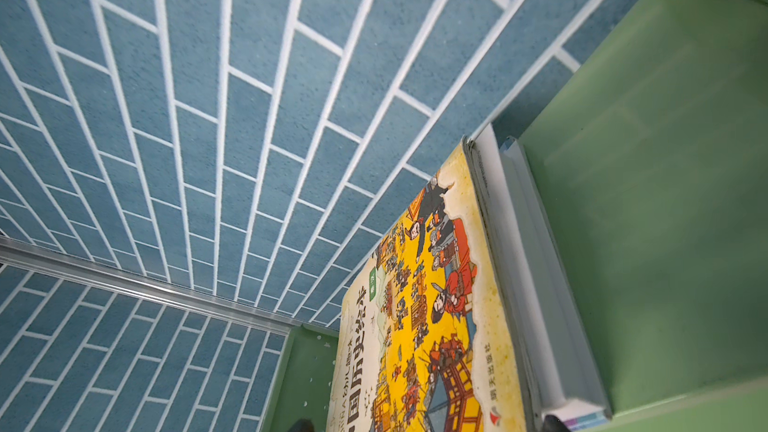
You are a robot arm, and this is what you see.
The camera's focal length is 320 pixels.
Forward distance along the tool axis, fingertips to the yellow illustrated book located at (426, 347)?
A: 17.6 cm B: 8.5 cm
B
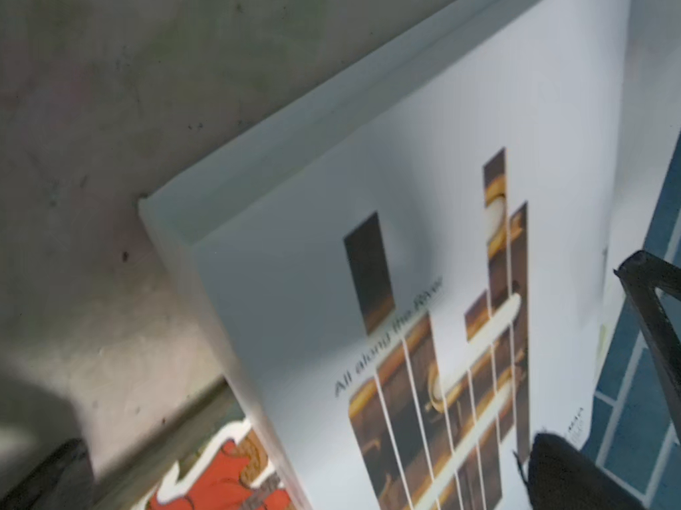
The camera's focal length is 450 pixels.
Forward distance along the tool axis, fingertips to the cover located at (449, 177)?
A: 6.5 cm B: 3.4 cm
B
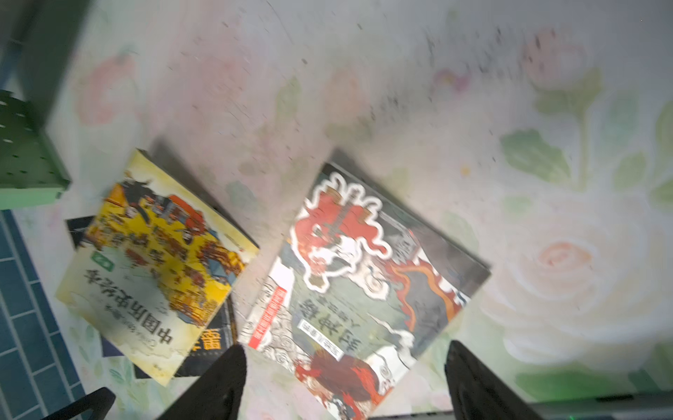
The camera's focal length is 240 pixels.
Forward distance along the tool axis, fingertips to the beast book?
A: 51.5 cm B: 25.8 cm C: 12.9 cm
C
